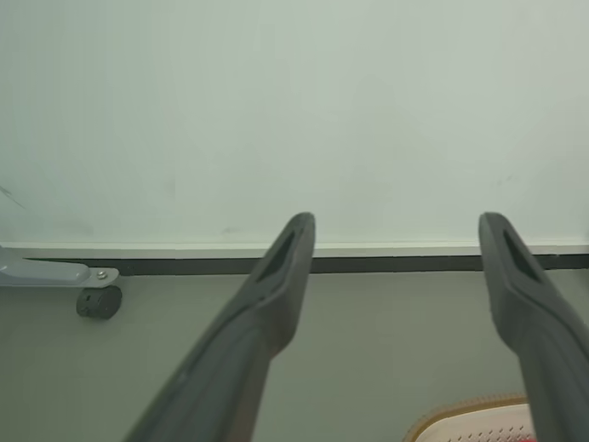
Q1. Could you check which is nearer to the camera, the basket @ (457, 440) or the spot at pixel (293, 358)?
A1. The basket @ (457, 440).

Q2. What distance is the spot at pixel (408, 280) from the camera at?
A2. 759 mm.

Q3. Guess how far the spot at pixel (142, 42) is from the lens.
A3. 594 mm.

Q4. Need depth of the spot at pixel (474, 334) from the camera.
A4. 645 mm.

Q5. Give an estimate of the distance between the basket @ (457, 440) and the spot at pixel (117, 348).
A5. 517 mm.

